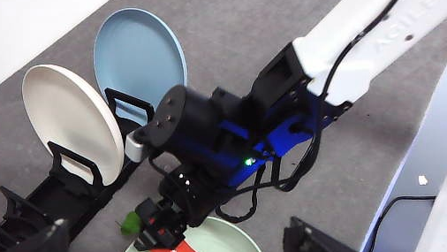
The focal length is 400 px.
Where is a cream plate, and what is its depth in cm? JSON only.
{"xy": [69, 120], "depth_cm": 62.0}
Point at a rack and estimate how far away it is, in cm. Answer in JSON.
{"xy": [21, 220], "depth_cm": 59.8}
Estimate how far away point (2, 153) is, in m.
0.748
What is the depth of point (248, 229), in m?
0.555
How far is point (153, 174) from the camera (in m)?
0.651
